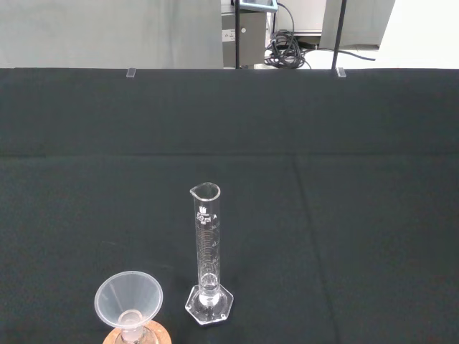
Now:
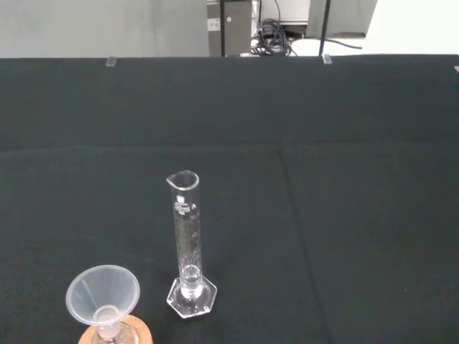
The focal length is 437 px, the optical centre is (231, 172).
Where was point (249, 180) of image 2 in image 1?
[265, 191]
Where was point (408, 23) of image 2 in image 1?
[422, 36]
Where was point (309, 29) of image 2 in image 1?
[323, 40]
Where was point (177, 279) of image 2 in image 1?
[195, 286]
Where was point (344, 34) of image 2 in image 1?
[358, 46]
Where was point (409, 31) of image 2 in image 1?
[422, 44]
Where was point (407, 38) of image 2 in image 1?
[421, 50]
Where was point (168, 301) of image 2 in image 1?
[187, 307]
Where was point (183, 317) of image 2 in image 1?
[200, 323]
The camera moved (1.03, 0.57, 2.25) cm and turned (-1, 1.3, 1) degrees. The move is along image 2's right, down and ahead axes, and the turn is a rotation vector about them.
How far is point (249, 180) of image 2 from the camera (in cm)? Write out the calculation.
In image 1: (265, 191)
Lens distortion: small
Without the rotation = (265, 191) rotated by (1, -1.3, -1) degrees = (255, 183)
Shift in x = 255 − 249 = 6 px, too small to triangulate
Depth ≈ 70.6 cm
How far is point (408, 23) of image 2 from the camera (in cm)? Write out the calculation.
In image 1: (422, 36)
Lens distortion: small
Without the rotation = (422, 36) rotated by (1, -1.3, -1) degrees = (409, 26)
Shift in y = 26 − 23 = 3 px, too small to triangulate
Depth ≈ 197.9 cm
